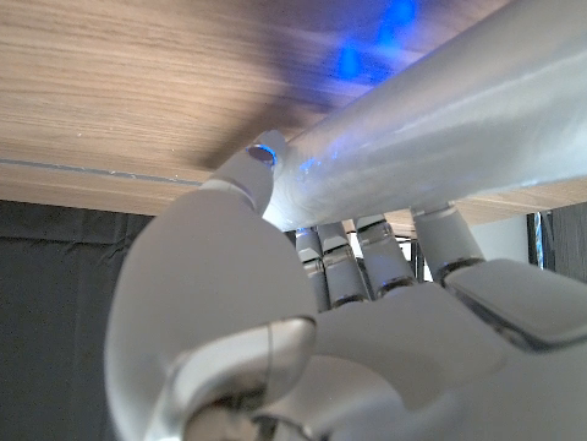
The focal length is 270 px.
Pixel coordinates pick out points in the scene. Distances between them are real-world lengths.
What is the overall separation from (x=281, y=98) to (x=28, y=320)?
818 mm

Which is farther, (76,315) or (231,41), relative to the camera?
(76,315)

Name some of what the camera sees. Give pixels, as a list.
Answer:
- roll [473, 110]

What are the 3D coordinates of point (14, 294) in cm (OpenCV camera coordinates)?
(-67.3, 16.4, 60.8)

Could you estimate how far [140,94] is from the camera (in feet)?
0.602

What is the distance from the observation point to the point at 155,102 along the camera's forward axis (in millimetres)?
191

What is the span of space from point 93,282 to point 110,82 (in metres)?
0.632

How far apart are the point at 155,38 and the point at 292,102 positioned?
0.274 ft

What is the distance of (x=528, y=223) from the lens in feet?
5.533

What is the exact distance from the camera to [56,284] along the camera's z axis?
621 millimetres

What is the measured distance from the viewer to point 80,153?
0.283 m

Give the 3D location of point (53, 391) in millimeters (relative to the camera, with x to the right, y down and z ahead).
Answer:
(-578, 377, 602)

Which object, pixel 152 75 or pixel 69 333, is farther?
pixel 69 333

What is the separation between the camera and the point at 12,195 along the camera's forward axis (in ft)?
1.631

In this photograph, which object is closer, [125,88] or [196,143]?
[125,88]

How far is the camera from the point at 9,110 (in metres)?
0.210

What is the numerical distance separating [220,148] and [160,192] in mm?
211

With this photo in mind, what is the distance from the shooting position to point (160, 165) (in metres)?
0.303
